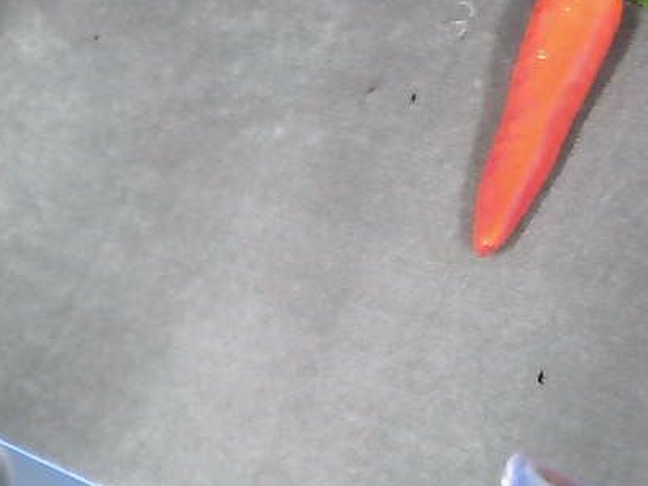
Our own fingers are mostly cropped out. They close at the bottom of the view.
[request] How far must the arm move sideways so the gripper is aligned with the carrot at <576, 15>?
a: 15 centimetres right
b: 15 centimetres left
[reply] a
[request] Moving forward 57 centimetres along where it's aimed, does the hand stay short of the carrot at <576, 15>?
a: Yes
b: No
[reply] b
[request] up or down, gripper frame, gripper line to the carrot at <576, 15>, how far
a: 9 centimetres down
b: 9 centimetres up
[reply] b
